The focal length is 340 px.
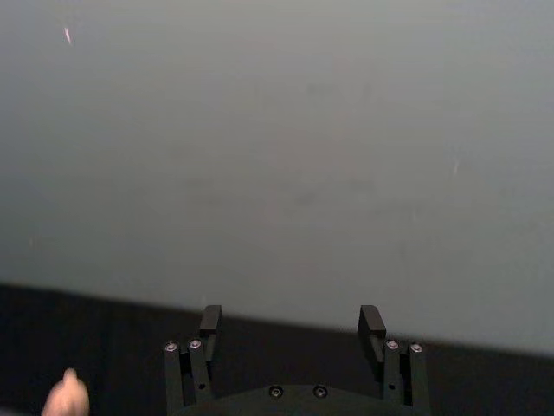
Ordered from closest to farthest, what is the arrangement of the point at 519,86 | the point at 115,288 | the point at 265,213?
the point at 519,86
the point at 265,213
the point at 115,288

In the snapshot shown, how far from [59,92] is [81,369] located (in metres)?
0.341

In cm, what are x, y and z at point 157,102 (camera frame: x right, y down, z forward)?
(-14.0, -12.6, 40.7)

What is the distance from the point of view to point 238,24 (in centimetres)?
35.9

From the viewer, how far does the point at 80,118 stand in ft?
1.438

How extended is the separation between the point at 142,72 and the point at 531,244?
477mm

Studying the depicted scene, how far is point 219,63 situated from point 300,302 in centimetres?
30.6

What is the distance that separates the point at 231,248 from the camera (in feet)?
1.452

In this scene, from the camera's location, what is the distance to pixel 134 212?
18.19 inches

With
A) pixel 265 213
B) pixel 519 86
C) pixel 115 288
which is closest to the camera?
pixel 519 86

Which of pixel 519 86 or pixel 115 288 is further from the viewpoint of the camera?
pixel 115 288

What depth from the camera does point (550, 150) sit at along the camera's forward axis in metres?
0.330

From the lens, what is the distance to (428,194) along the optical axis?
368mm

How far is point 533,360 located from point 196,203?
17.14 inches

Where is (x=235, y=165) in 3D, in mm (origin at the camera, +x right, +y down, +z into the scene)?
(-48, -51, 407)

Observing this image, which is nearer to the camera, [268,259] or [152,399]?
[152,399]

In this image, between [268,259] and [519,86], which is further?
[268,259]

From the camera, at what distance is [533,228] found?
0.356 m

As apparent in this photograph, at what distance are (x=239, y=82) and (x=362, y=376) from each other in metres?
0.348

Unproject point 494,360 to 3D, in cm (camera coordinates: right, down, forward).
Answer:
(25.0, 17.4, 38.4)

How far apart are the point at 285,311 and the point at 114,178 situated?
0.946ft

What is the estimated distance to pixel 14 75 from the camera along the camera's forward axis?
44.4cm

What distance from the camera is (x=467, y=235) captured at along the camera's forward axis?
1.224ft
